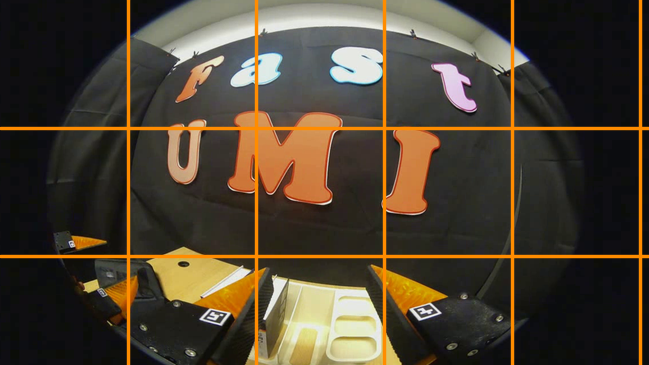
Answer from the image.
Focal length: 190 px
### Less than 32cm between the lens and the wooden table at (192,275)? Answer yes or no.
No

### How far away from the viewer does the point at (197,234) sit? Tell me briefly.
About 62.6cm from the camera.

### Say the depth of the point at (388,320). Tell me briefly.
7.3cm, roughly.

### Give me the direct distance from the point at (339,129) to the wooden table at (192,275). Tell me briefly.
Looks like 79.2cm.

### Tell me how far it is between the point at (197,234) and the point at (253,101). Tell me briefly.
About 65.9cm.

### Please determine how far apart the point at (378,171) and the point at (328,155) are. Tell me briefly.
Looks like 15.0cm.

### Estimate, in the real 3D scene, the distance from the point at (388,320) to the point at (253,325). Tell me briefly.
Around 8.1cm.

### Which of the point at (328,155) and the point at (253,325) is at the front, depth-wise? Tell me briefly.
The point at (253,325) is nearer.

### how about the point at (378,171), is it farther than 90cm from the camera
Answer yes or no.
No

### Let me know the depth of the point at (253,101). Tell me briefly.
It's roughly 53.9cm from the lens.

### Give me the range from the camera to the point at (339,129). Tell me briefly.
The depth is 50.8cm.

